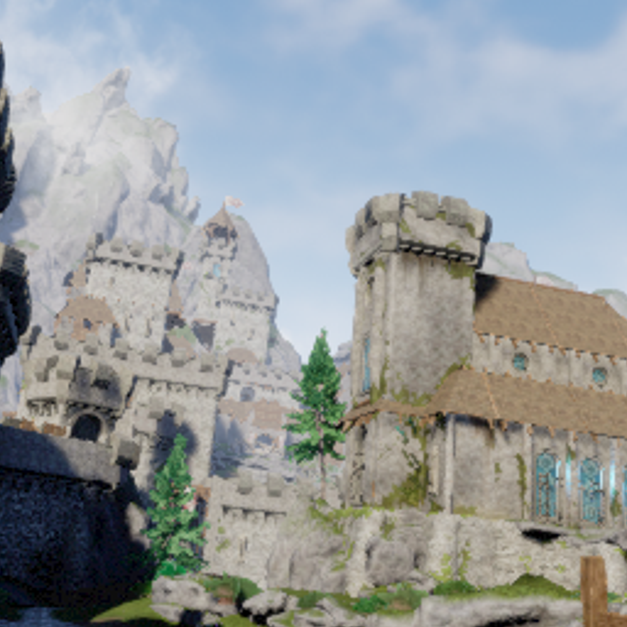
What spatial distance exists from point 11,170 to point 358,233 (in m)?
31.6

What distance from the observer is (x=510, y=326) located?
174ft

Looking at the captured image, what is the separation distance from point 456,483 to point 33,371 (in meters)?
34.9

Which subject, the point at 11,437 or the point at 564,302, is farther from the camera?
the point at 564,302

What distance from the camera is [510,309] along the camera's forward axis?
54590 mm

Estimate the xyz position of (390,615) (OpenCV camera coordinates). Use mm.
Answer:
(3361, 13516, 35724)

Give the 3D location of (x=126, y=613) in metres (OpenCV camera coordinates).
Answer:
(-10.45, 16.57, 43.22)

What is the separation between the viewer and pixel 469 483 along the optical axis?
151 ft

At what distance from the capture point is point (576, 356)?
5348 cm

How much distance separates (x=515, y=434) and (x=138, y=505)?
27.9 meters

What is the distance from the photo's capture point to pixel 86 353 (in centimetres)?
7860

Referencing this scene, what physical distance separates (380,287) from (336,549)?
1681 centimetres

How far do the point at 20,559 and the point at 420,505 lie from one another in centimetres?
2576

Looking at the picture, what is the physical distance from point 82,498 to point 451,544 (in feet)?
84.0

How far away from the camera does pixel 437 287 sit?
52.0 metres

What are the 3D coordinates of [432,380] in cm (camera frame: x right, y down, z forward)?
(738, 422, 5020)

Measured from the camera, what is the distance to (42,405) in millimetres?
59523

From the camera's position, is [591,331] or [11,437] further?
[591,331]

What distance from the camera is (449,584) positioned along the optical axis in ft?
135

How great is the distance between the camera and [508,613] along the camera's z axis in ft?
108
